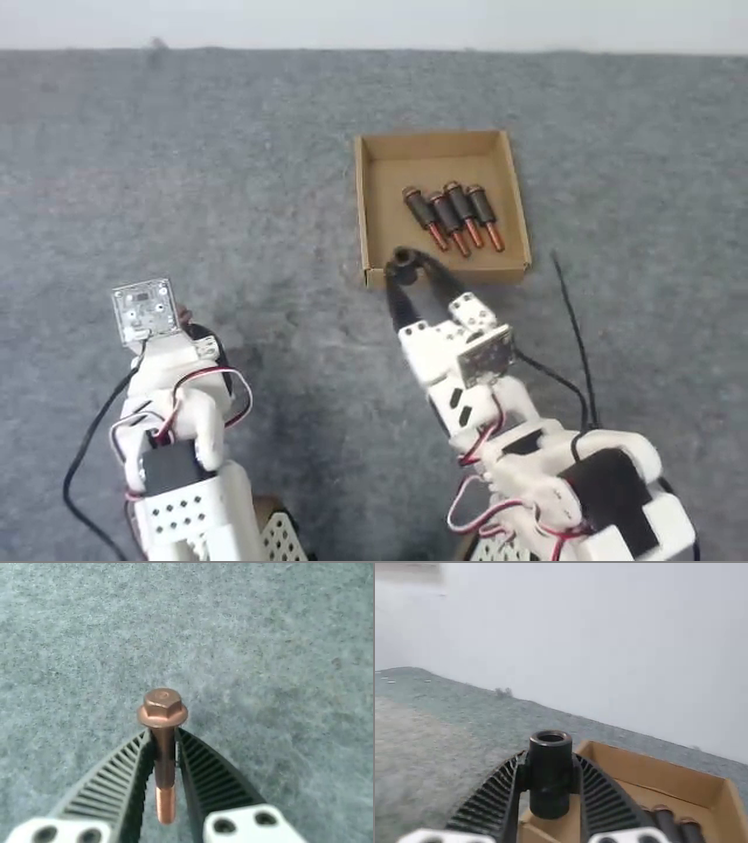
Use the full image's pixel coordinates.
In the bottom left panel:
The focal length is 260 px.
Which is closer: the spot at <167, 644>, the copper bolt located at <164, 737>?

Of the spot at <167, 644> and the copper bolt located at <164, 737>, the lower depth value goes to the copper bolt located at <164, 737>.

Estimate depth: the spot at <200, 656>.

From where the picture was taken, the spot at <200, 656> is about 20.6 cm away.

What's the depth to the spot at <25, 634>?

The estimated depth of the spot at <25, 634> from the camera is 21.3 cm.

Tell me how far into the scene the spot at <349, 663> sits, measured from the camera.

The spot at <349, 663> sits 20.5 cm from the camera.

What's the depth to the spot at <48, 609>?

The camera sees the spot at <48, 609> at a depth of 22.6 cm.

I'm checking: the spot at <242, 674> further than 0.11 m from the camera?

yes

